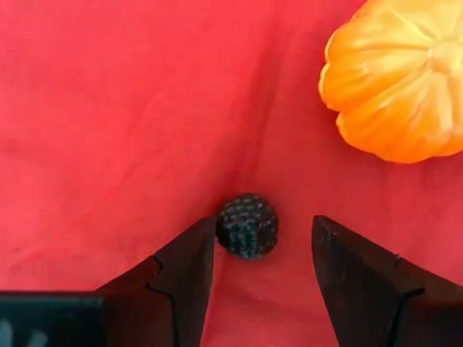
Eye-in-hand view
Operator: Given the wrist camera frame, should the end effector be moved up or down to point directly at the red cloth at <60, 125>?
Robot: up
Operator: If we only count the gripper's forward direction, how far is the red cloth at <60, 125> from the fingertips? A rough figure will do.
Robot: 2 centimeters
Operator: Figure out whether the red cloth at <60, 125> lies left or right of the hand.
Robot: left
